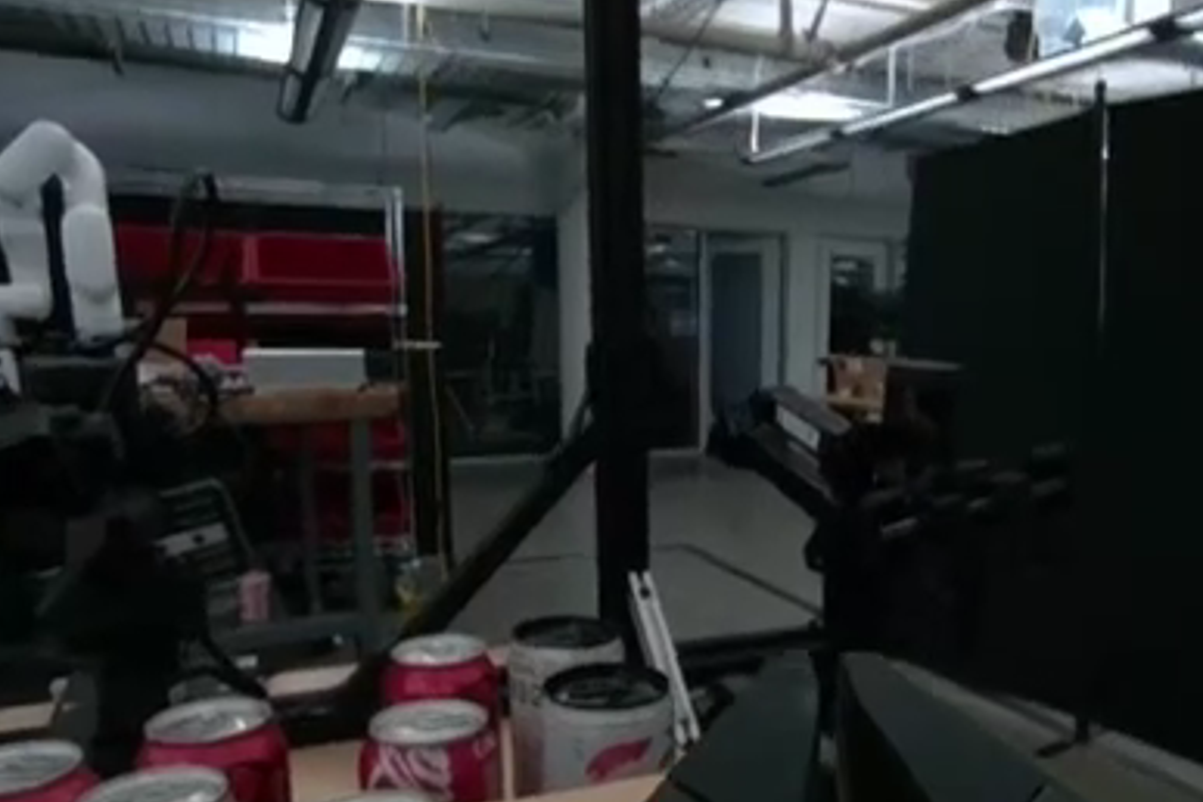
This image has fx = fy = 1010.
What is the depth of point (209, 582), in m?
0.567
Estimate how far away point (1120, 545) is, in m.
2.358
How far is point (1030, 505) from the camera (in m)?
0.845
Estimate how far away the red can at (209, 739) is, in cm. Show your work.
Physical size ~ 6.9 cm
Edges: (165, 712), (291, 791)
Size in pixels = sqrt((291 - 165)**2 + (791 - 712)**2) = 149 px
Distance from the camera = focal length * physical size / size in pixels = 1010 * 6.9 / 149 = 46.8 cm
